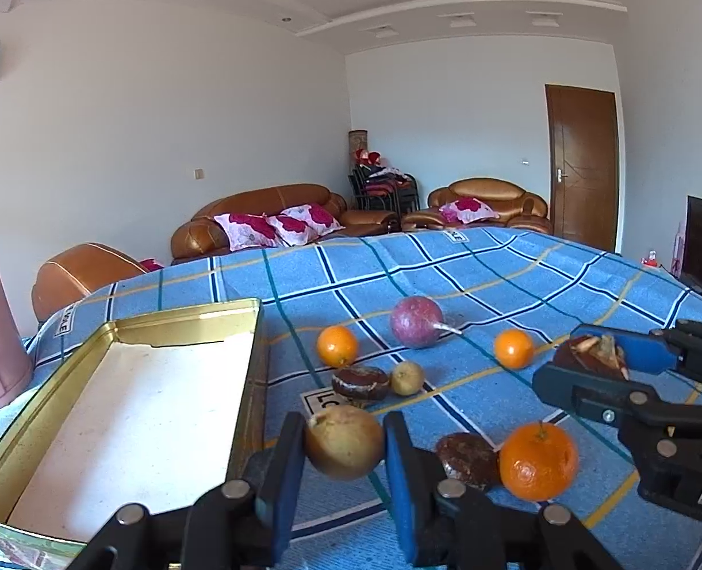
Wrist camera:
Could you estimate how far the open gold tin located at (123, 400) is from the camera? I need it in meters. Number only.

0.258

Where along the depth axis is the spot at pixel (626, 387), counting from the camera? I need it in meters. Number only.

0.092

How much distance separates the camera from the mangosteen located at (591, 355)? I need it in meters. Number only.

0.120

